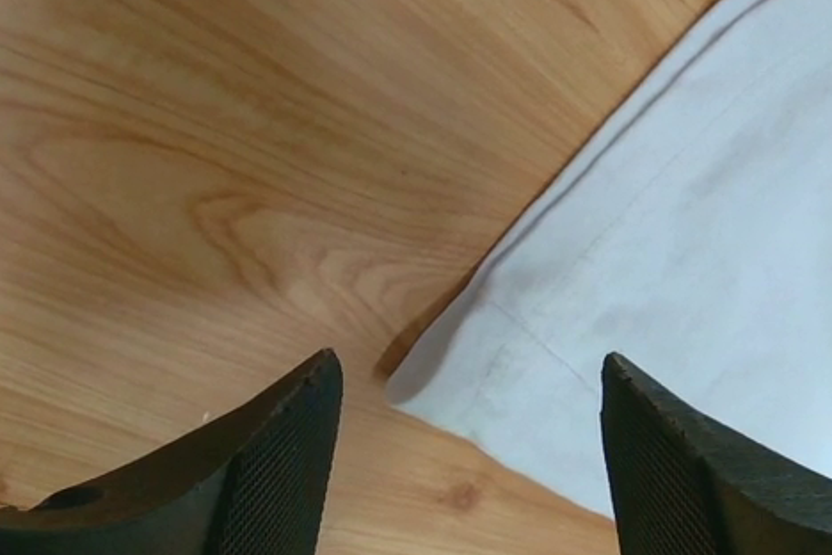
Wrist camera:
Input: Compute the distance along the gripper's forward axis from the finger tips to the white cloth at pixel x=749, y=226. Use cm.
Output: 8.3 centimeters in the pointing direction.
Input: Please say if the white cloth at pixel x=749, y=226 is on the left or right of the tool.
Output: My answer: right.
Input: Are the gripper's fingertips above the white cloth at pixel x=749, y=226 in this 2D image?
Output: No.
